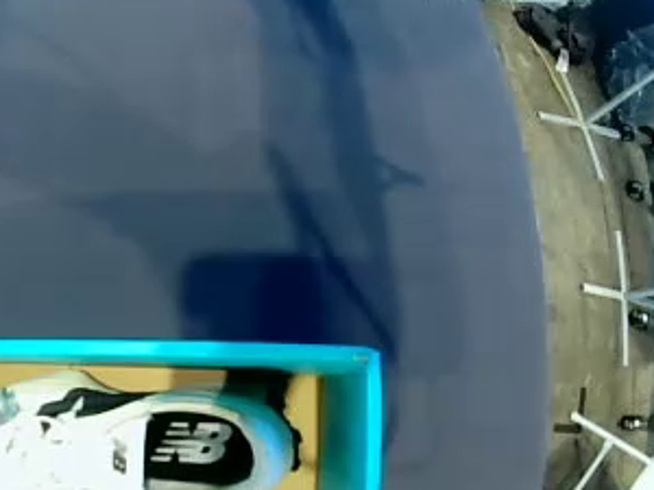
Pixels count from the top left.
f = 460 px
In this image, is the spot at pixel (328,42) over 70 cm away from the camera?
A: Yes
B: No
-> B
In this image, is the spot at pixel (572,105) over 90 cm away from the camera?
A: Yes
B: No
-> A
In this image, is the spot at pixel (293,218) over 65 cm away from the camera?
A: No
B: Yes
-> A
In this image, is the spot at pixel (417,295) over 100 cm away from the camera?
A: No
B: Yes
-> A
